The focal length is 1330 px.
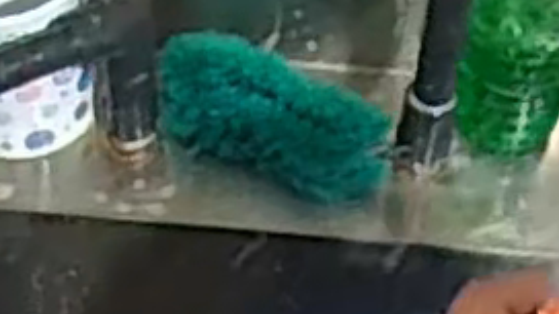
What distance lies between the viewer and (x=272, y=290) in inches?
28.27

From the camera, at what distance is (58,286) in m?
0.712

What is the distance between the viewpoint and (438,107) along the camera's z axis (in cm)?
63.9

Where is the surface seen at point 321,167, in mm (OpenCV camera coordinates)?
(21, 5, 677)

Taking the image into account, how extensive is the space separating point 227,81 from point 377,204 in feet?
0.335

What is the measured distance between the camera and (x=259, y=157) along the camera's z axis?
2.208 feet

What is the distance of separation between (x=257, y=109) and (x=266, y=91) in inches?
0.47

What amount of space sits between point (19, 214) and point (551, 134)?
0.279 m

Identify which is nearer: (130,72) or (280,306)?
(130,72)

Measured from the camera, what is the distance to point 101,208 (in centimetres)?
67.3

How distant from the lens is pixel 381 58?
0.719 m

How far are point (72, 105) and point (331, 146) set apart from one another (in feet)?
0.440

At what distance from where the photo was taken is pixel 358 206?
693 mm

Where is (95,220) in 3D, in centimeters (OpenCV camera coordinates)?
(-9.5, 3.3, 69.2)

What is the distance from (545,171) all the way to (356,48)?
0.120 m

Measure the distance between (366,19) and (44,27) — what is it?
0.577ft

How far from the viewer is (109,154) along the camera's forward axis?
0.690m

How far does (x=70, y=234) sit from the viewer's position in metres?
0.698

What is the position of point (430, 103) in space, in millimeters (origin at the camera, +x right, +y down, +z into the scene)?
(72, -26, 638)
